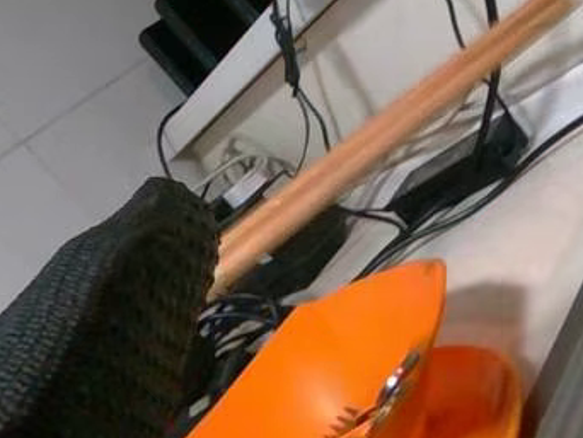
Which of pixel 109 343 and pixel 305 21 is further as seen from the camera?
pixel 305 21

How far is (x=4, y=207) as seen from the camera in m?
0.867

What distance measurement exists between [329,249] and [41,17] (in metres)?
0.505

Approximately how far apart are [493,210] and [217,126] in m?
0.473

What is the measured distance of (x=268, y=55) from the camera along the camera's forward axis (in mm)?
698

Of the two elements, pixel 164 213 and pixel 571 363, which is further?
pixel 571 363

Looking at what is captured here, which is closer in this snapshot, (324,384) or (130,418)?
(130,418)

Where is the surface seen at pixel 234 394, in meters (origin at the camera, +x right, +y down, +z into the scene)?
(-0.032, 0.104, 0.424)

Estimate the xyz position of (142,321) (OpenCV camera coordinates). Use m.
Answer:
(-0.016, 0.011, 0.079)

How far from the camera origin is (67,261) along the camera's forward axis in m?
0.077

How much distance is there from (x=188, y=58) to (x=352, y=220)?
1.018 ft

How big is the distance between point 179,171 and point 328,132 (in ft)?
0.938

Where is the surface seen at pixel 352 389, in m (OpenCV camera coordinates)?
(0.035, 0.096, 0.394)

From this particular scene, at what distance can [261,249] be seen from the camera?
227 mm

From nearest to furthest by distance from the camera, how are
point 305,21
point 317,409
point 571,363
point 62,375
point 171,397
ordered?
point 62,375, point 171,397, point 571,363, point 317,409, point 305,21

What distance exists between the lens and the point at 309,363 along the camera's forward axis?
41.4 centimetres

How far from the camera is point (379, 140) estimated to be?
0.225m

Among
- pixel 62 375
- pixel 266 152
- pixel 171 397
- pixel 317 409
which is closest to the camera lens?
pixel 62 375

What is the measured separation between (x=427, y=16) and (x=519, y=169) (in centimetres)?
15.7

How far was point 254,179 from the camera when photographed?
2.517 ft

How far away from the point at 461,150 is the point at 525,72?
8.7 centimetres

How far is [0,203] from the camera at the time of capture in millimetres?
867

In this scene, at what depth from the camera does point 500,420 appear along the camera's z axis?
276mm
